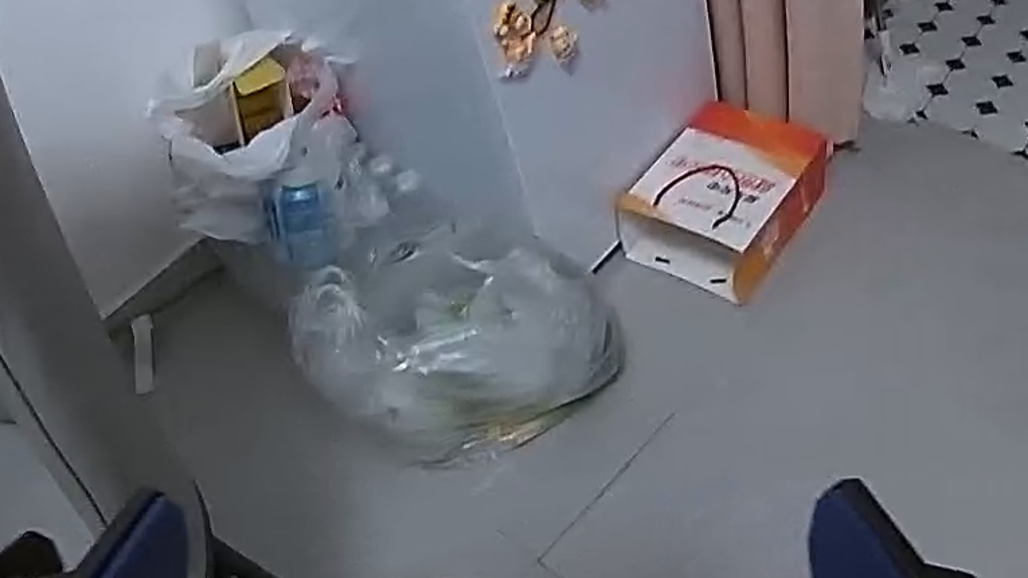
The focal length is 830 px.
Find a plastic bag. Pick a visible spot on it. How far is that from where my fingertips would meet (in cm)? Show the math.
Where the fingertips would meet: at (500, 485), depth ≈ 12.9 cm
Plastic bag: at (453, 340), depth ≈ 92.6 cm
Ahead = object depth − fingertip depth = 92.6 − 12.9 = 79.7 cm
Right of the fingertips ≈ -4.6 cm
Down from the fingertips ≈ 5.6 cm
Total distance = √(ahead² + right² + down²) = √(79.7² + (-4.6)² + 5.6²) = 80.0 cm
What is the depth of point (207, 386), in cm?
122.1
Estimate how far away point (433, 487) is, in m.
1.012
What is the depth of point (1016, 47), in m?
1.335
